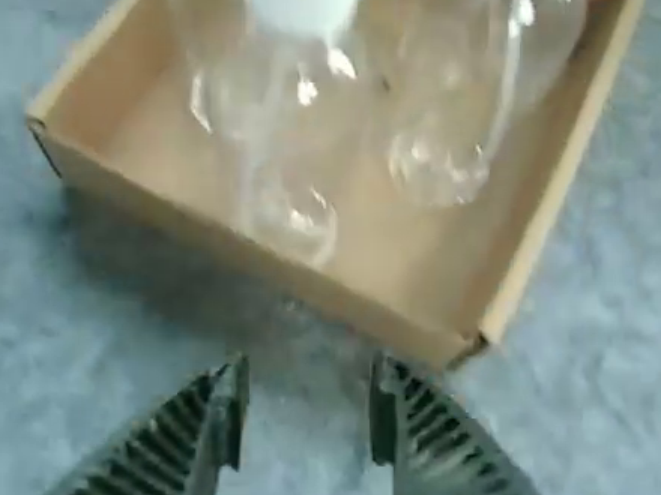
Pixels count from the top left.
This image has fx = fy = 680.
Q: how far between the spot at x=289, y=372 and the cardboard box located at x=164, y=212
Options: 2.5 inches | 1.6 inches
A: 2.5 inches
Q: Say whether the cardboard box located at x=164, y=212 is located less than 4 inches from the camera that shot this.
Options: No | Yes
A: No
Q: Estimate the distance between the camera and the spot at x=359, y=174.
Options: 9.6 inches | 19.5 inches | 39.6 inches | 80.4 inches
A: 9.6 inches
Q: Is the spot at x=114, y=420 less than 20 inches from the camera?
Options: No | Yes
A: Yes
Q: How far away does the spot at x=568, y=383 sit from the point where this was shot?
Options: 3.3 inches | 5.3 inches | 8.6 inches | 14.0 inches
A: 8.6 inches
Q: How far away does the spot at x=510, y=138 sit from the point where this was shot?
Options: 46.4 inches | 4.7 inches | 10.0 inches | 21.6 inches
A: 10.0 inches
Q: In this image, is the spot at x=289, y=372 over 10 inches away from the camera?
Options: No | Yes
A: No
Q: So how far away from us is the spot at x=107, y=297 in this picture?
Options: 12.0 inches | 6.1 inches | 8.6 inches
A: 8.6 inches
